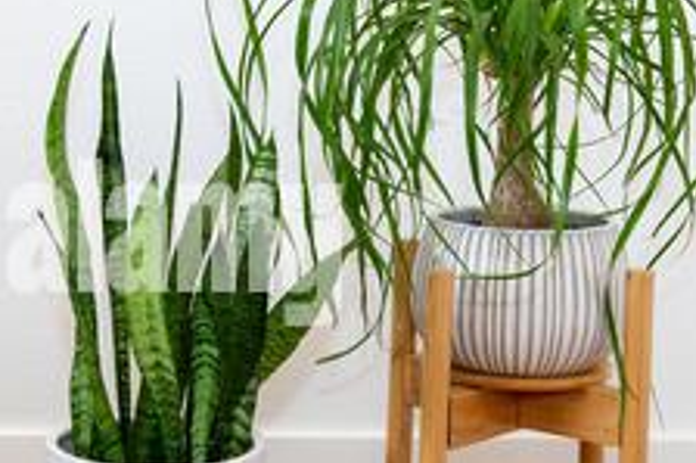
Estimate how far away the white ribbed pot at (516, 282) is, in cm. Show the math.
Edge pixels: (412, 294), (618, 294)
True span ~ 20.8 cm
Apparent span = 618 - 412 = 206 px
Focal length ~ 1670 px
Distance = focal length * true span / apparent span = 1670 * 20.8 / 206 = 168.6 cm
